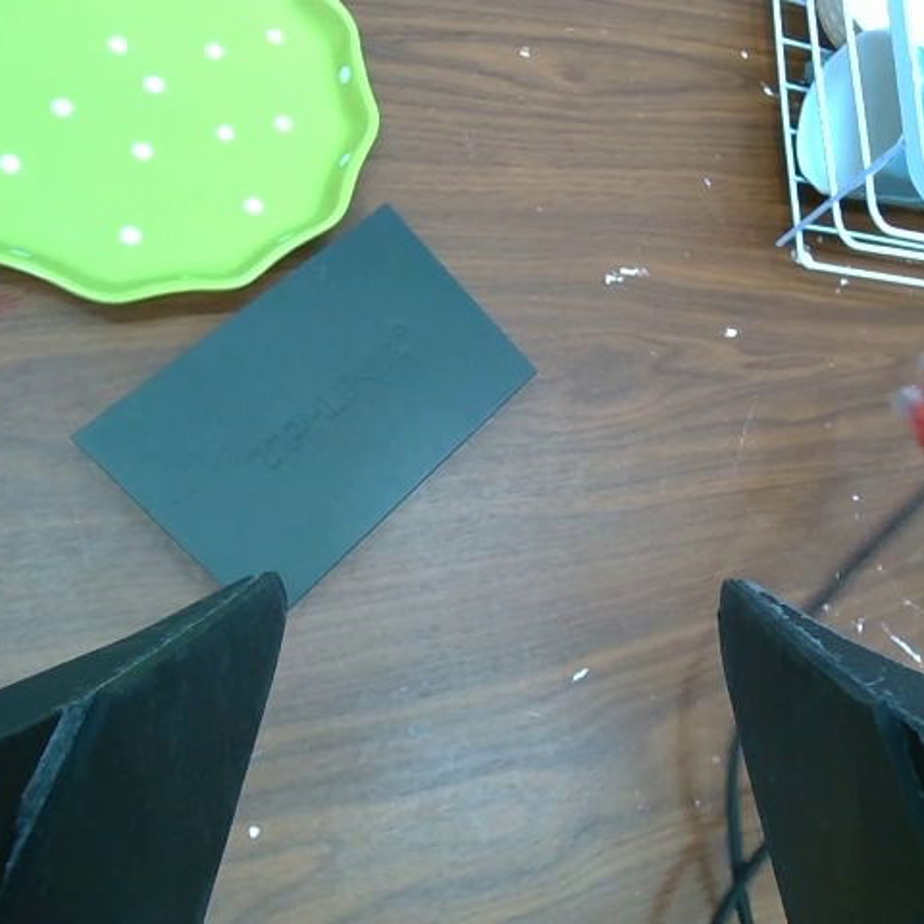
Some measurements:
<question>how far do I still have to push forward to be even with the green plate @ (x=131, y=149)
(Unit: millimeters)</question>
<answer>Approximately 221 millimeters.</answer>
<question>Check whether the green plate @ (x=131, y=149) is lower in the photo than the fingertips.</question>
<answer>No.</answer>
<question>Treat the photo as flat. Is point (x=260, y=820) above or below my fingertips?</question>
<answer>Below.</answer>
